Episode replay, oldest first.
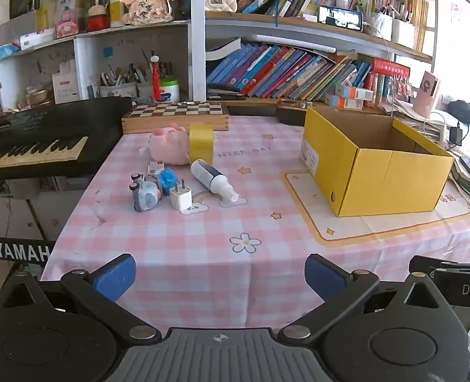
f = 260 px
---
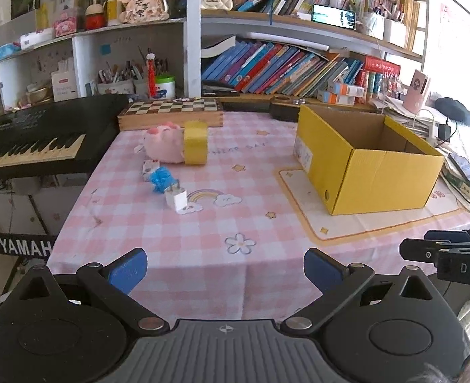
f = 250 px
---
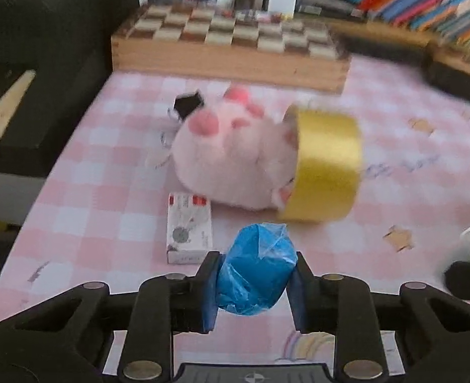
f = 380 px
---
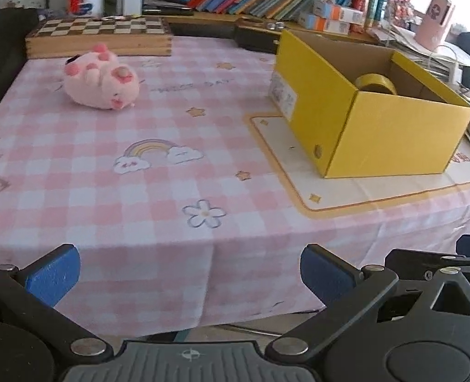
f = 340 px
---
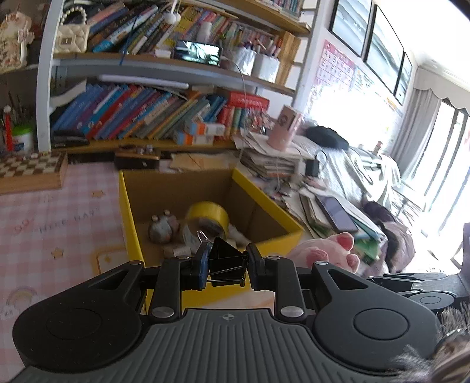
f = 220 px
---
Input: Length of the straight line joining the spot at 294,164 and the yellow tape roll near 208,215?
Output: Around 524 mm
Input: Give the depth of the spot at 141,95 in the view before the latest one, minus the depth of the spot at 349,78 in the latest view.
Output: -904 mm
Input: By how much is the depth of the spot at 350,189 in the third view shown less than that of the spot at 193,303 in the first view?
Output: 116 mm
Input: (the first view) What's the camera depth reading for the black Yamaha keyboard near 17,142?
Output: Around 574 mm
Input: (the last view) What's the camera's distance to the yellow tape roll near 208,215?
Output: Around 350 mm
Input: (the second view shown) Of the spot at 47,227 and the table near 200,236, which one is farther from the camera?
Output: The spot at 47,227
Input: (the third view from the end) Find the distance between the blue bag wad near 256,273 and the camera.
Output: Around 125 mm
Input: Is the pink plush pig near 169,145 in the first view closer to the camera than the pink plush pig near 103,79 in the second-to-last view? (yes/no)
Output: No
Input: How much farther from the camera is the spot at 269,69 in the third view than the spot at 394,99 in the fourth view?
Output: 73 mm
